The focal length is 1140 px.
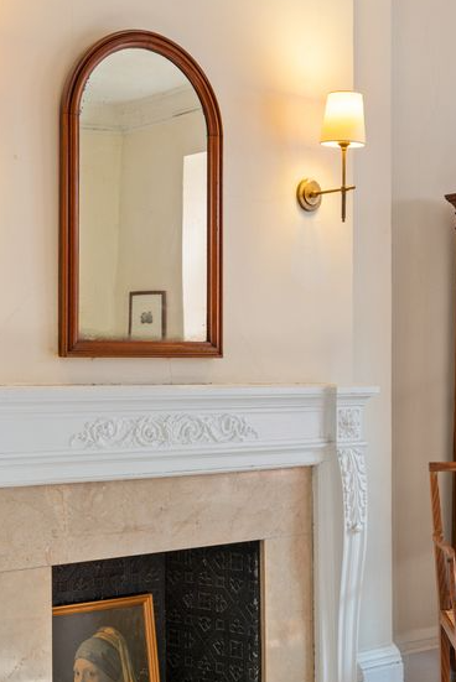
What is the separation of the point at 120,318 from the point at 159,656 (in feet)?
3.89

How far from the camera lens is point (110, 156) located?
3.14 metres

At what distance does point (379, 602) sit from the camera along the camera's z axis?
3990mm

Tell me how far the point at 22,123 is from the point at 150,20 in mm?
535

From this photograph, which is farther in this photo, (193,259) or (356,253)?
(356,253)

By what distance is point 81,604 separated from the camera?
132 inches

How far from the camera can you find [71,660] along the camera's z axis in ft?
10.9

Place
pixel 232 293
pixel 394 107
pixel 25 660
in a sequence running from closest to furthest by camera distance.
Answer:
pixel 25 660, pixel 232 293, pixel 394 107

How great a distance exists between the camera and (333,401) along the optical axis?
3505 mm

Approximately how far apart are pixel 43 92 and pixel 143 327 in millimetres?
676

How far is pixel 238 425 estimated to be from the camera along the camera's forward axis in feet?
10.8

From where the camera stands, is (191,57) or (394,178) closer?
(191,57)

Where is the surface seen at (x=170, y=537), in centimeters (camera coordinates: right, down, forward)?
(-16, 55, 319)

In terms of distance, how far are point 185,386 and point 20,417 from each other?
0.51 m

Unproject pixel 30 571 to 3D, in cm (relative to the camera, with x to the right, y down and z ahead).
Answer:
(-50, 59, 288)

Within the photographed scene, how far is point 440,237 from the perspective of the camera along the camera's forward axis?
438 cm

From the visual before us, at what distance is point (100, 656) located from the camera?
3.39 metres

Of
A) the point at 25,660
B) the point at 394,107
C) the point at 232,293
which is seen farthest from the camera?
the point at 394,107

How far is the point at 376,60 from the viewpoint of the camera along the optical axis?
400 centimetres

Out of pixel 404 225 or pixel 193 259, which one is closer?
pixel 193 259

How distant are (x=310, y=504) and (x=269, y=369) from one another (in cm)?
44

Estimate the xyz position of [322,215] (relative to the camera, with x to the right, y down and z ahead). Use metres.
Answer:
(0.31, -0.40, 3.71)

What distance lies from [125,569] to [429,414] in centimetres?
142
